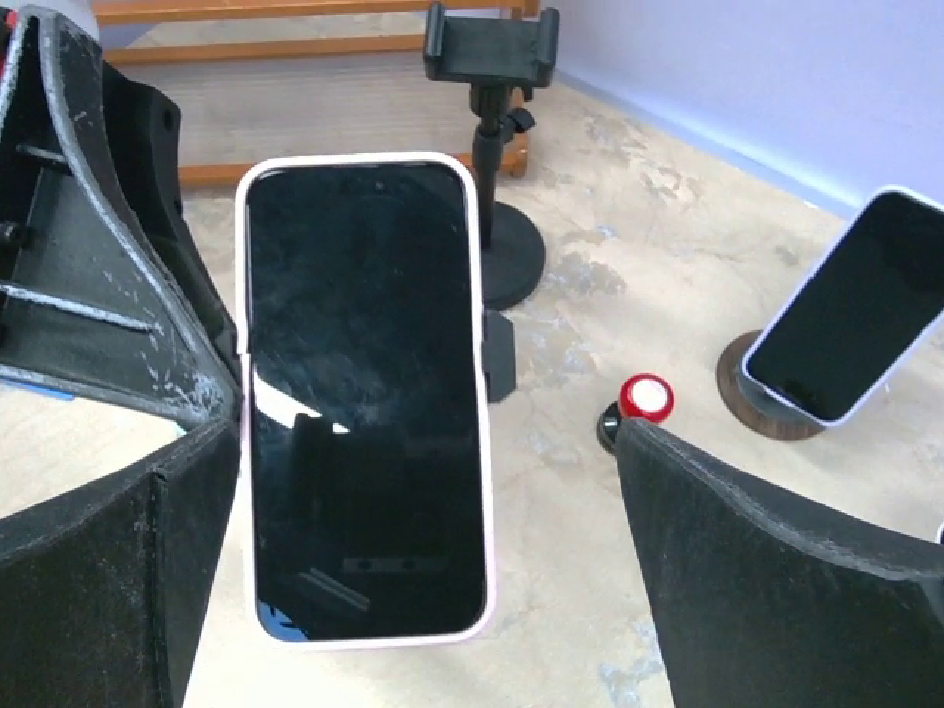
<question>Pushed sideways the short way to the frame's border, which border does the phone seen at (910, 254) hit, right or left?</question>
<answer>right</answer>
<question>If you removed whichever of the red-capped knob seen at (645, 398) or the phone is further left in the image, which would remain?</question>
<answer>the phone</answer>
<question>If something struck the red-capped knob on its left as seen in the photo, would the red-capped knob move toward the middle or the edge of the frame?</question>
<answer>the edge</answer>
